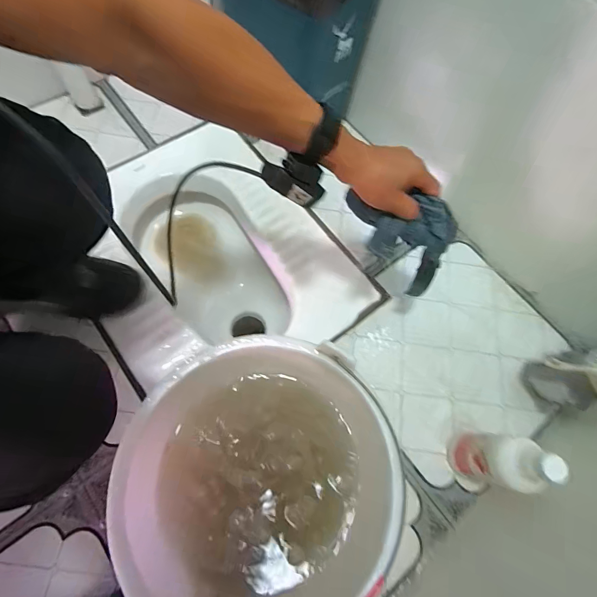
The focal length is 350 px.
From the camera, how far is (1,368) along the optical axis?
0.281 m

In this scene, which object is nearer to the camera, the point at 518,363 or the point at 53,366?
the point at 53,366

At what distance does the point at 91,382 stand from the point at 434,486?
0.511 m

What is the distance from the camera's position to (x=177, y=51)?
0.261 m

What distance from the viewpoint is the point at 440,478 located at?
551 millimetres

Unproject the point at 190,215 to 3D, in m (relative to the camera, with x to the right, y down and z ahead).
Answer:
(-0.248, -0.192, 0.812)

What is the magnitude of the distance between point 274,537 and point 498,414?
418mm

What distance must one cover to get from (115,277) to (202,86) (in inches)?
16.38

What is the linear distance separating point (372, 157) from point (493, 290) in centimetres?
43.6

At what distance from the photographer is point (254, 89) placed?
0.295 m

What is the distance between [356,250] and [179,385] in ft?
1.343

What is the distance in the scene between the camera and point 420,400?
0.596 meters

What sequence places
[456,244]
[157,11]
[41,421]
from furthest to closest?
[456,244], [41,421], [157,11]

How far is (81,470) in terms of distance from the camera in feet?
1.732

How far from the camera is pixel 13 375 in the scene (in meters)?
0.284

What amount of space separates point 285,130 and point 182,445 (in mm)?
372

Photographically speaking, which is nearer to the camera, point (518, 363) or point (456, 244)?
point (518, 363)

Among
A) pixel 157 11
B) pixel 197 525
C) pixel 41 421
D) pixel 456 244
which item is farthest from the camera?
pixel 456 244

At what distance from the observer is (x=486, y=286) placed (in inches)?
26.73

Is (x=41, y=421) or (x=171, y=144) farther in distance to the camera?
(x=171, y=144)

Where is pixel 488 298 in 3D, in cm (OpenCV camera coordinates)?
(36.1, 0.1, 67.0)

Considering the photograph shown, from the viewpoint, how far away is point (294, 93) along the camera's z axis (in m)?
0.315

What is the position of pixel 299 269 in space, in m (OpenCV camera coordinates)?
(0.002, -0.056, 0.681)
